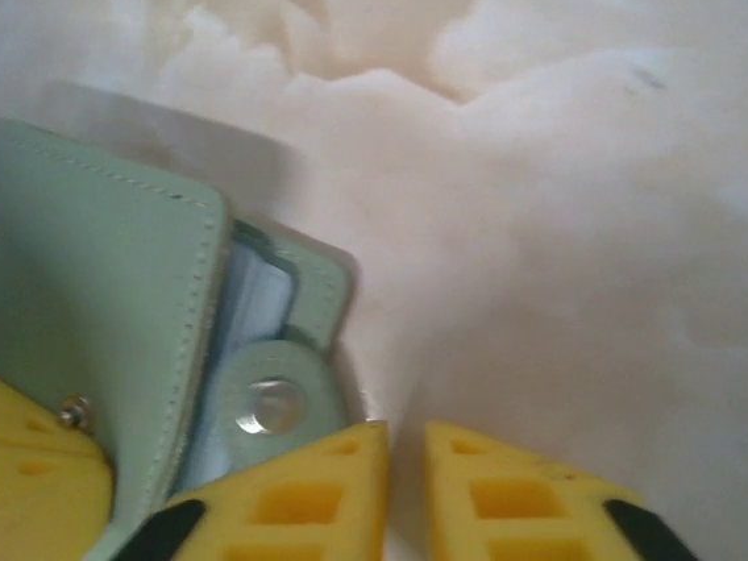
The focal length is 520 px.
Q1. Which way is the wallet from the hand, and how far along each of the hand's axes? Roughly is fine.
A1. 5 centimetres to the left, 2 centimetres up and 1 centimetre forward, gripper frame.

